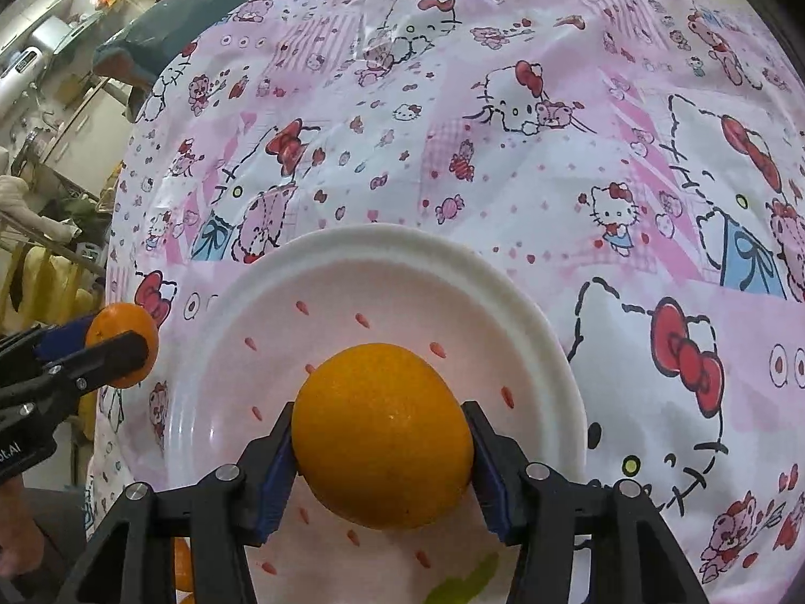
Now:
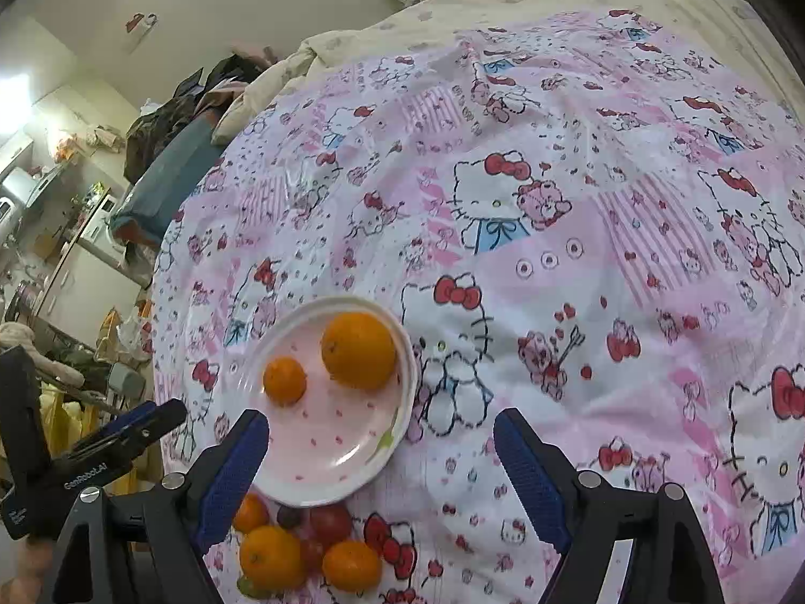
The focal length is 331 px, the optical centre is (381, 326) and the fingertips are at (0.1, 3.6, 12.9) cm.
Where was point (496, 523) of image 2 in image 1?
out of view
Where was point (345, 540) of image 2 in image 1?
out of view
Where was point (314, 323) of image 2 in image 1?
[351, 274]
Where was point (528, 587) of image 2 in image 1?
out of view
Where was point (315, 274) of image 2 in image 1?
[384, 169]
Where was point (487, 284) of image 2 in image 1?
[732, 364]
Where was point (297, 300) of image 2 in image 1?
[332, 211]
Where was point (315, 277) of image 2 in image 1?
[381, 176]
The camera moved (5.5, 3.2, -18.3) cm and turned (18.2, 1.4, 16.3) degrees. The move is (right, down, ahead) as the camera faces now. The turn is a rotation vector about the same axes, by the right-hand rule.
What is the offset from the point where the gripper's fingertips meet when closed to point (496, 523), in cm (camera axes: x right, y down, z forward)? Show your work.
Match in image 1: out of view, so can't triangulate
Estimated depth ~ 17.2 cm
Right of the camera ~ 7.3 cm
Down from the camera ~ 12.4 cm
From the fingertips = (right, down, depth) - fingertips = (7.3, 12.4, 17.2) - (0.1, 3.6, 12.9) = (7.2, 8.8, 4.3) cm
Between the fingers? no
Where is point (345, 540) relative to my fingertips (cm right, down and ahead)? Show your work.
Match in image 1: out of view, so can't triangulate
Estimated depth ~ 21.5 cm
Right of the camera ~ -2.8 cm
Down from the camera ~ 16.5 cm
From the fingertips = (right, down, depth) - fingertips = (-2.8, 16.5, 21.5) - (0.1, 3.6, 12.9) = (-2.9, 12.9, 8.6) cm
Between the fingers? no
